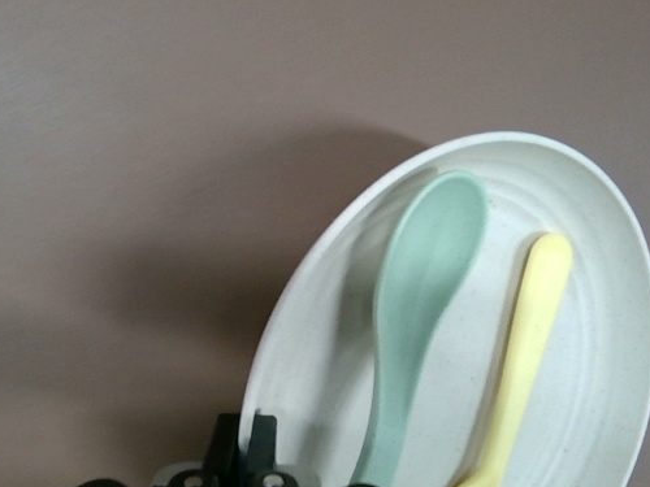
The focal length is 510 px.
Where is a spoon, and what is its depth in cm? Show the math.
Pixel: (436, 239)
Endpoints: (368, 423), (461, 172)
Size in pixels = sqrt((461 - 368)**2 + (423 - 172)**2) = 268 px
True size ~ 8.7 cm
Depth = focal length * true size / size in pixels = 510 * 8.7 / 268 = 16.6 cm
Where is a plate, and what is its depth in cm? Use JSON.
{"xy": [312, 375], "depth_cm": 16.1}
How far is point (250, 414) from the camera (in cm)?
14.6
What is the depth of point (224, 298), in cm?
21.3
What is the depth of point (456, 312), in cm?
18.3
